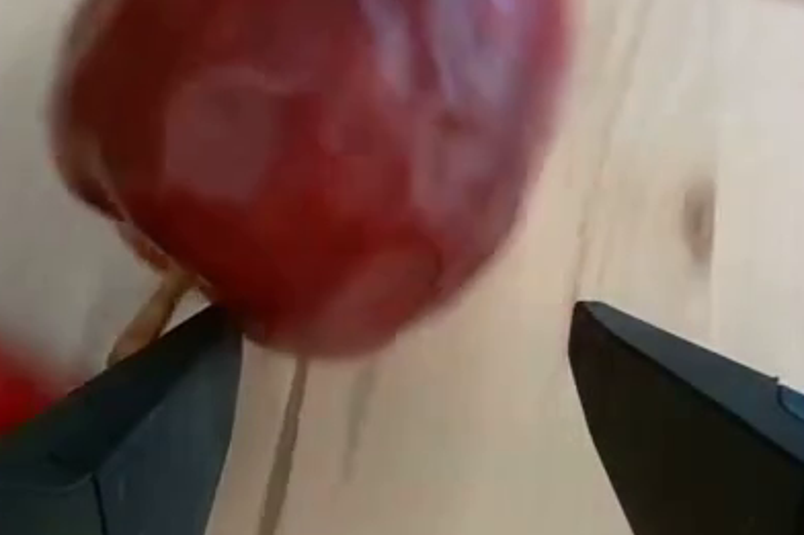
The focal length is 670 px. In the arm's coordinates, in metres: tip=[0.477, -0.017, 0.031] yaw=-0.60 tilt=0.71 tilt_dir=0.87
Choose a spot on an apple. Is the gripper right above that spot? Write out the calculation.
Apple: at (314, 56)
Where the gripper would land: (423, 341)
Error right in the picture ~ -0.019 m
Error up in the picture ~ 0.029 m
Picture right, in the arm's axes = (cos(yaw), sin(yaw)) = (cos(-0.60), sin(-0.60)) = (0.825, -0.565)
Picture up, in the arm's axes = (-sin(yaw), cos(yaw)) = (0.565, 0.825)
Move = error right * picture right + error up * picture up = -0.019 * (0.825, -0.565) + 0.029 * (0.565, 0.825) = (0.001, 0.035) m
Goal = tip + move = (0.477, -0.017) + (0.001, 0.035) = (0.478, 0.018) m
Length of the move = sqrt(0.001**2 + 0.035**2) = 0.035 m
Lined up (within 0.02 m)? 0.035 >= 0.02, so no
